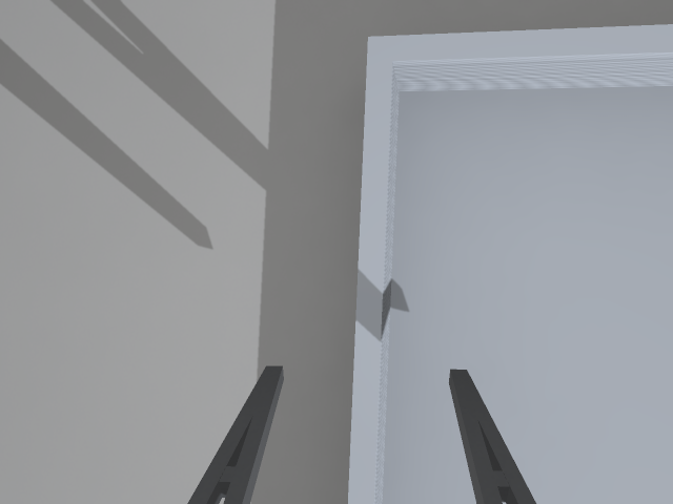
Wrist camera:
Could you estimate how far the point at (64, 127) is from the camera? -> It's roughly 144 mm from the lens.
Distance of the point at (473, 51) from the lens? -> It's about 95 mm away.
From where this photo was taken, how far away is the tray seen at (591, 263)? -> 104 mm from the camera.
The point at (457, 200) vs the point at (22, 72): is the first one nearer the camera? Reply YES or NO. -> YES
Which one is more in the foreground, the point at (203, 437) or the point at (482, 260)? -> Closer: the point at (482, 260)
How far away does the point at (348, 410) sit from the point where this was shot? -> 120 mm from the camera.
